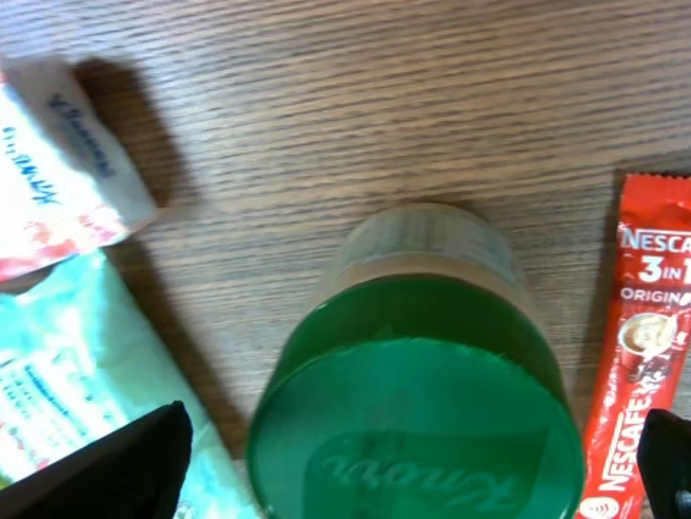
Distance from the fingertips to the green-lidded jar: 1.8 centimeters.
